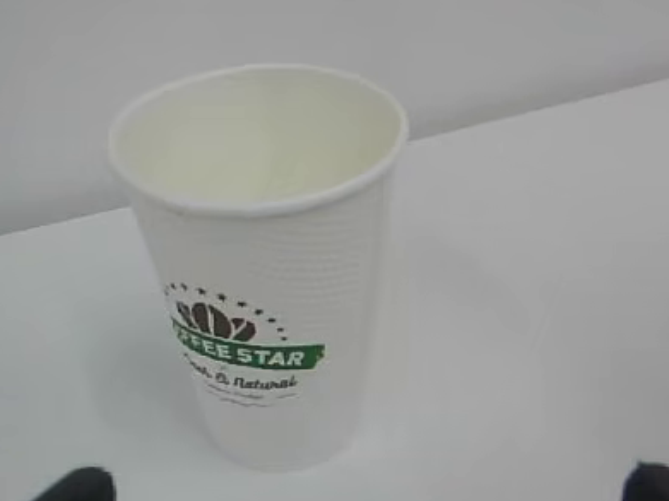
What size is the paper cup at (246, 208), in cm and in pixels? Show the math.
True size ≈ 12.5 cm
Opposite edges: (209, 430), (270, 66)
Apparent size = √((270 - 209)² + (430 - 66)²) = 369 px
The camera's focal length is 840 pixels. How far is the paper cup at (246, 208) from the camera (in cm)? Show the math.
Depth = focal length · true size / apparent size = 840 · 12.5 / 369 = 28.5 cm
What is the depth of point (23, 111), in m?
0.398
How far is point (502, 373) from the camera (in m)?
0.328
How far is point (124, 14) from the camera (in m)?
0.391
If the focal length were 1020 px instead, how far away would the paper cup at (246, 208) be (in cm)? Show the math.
Depth = focal length · true size / apparent size = 1020 · 12.5 / 369 = 34.6 cm
